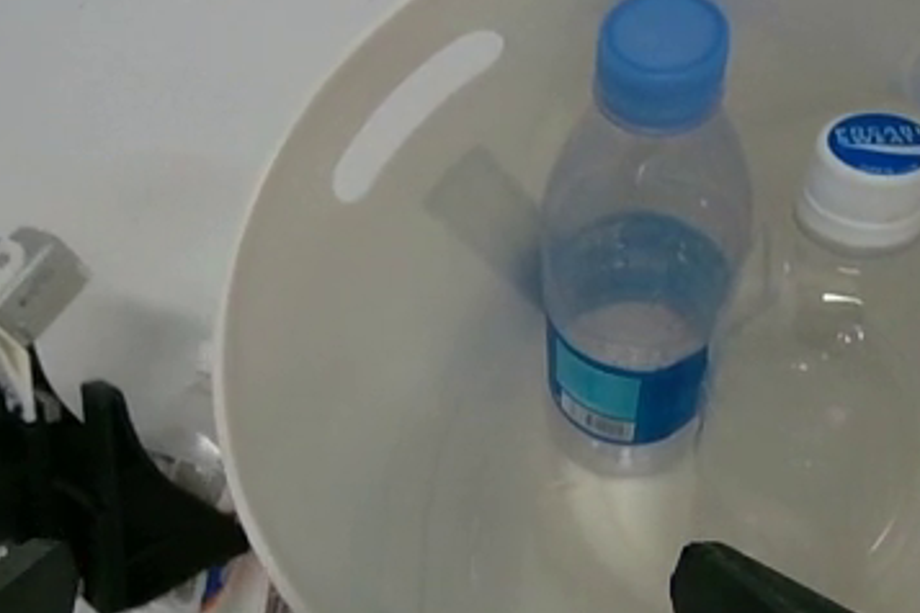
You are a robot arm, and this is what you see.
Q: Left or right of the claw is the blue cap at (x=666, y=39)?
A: right
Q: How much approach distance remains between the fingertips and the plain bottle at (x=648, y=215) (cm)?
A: ~14.6 cm
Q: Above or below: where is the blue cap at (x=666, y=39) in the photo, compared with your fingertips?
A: above
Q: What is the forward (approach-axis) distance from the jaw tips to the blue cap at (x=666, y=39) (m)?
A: ~0.144 m
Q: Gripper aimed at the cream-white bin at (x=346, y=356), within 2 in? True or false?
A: false
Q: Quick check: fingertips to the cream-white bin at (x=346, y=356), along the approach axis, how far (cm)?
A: ~12.7 cm
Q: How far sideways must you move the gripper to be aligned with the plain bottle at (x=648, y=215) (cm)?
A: right 7.7 cm
